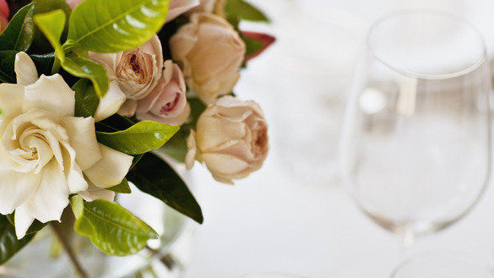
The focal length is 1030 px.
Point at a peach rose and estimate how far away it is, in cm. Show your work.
Position in the image: (209, 55)
Edge pixels: (198, 13), (218, 95)
Apparent size = √((218 − 198)² + (95 − 13)²) = 84 px
Physical size ≈ 4.3 cm
Distance = focal length × physical size / apparent size = 1030 × 4.3 / 84 = 52.7 cm
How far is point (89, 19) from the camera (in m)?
0.427
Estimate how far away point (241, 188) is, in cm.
75.4
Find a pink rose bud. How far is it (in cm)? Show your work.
Position in the image: (230, 139)
Edge pixels: (218, 180), (242, 100)
Apparent size = √((242 − 218)² + (180 − 100)²) = 84 px
Physical size ≈ 4.0 cm
Distance = focal length × physical size / apparent size = 1030 × 4.0 / 84 = 49.0 cm
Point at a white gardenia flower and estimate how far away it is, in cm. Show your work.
Position in the image: (44, 150)
Edge pixels: (20, 52), (59, 218)
Apparent size = √((59 − 20)² + (218 − 52)²) = 171 px
Physical size ≈ 7.3 cm
Distance = focal length × physical size / apparent size = 1030 × 7.3 / 171 = 44.0 cm
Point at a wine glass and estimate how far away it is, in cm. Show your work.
Position in the image: (418, 122)
Edge pixels: (406, 246), (430, 11)
Apparent size = √((430 − 406)² + (246 − 11)²) = 236 px
Physical size ≈ 13.8 cm
Distance = focal length × physical size / apparent size = 1030 × 13.8 / 236 = 60.2 cm
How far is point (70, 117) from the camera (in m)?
0.448
